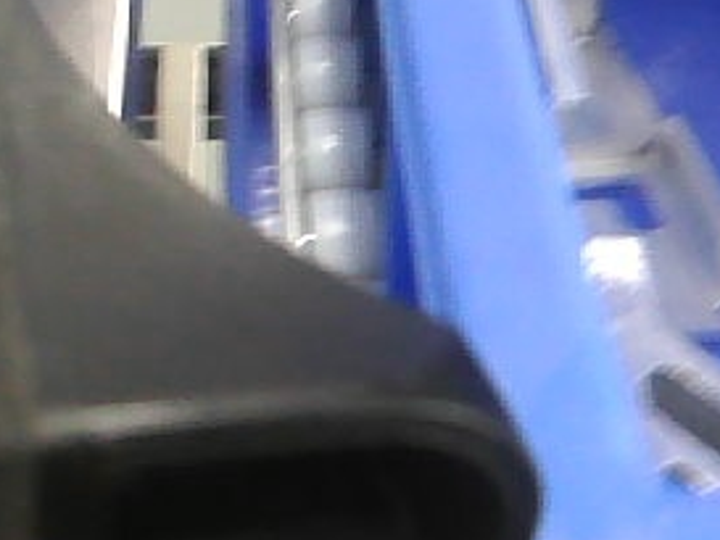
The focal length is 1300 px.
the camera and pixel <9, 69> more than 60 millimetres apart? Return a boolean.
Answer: True
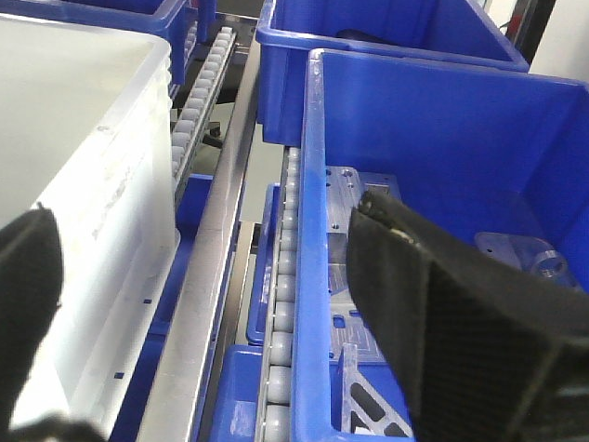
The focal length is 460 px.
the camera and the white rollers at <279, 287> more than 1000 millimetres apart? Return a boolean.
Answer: False
